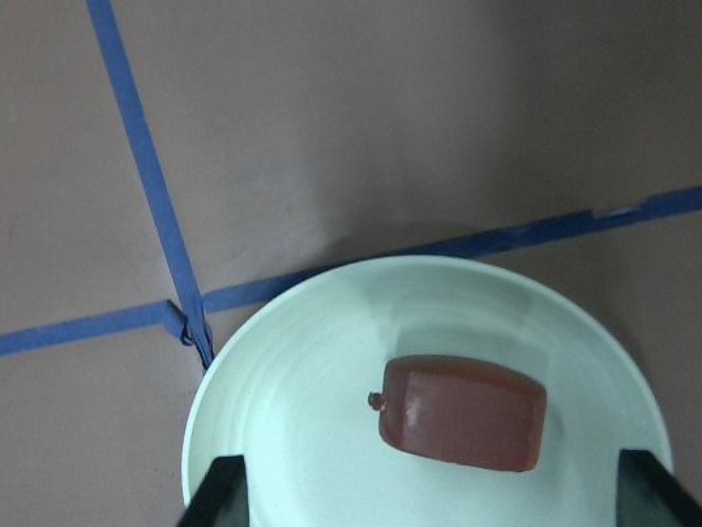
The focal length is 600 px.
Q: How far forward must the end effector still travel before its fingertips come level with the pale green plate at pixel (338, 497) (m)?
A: 0.102m
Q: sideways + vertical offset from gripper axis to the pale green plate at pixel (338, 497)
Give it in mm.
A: Left 32mm; down 63mm
